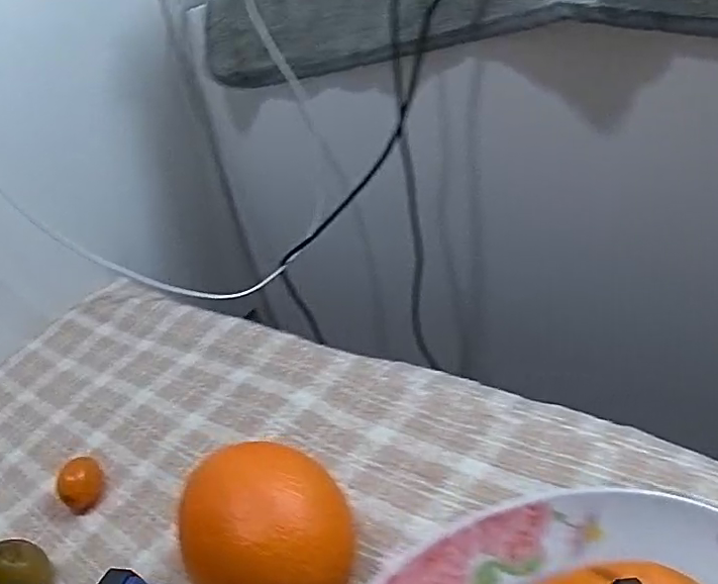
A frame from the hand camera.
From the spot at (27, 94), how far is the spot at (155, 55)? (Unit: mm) Straight line: 125 mm.
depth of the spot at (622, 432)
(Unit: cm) About 26.3 cm from the camera.
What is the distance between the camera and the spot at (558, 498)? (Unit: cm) It's roughly 19.8 cm from the lens.
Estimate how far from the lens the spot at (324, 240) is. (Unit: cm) Maybe 55.3 cm.
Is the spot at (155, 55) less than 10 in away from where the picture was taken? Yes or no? no
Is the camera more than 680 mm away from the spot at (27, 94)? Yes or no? no
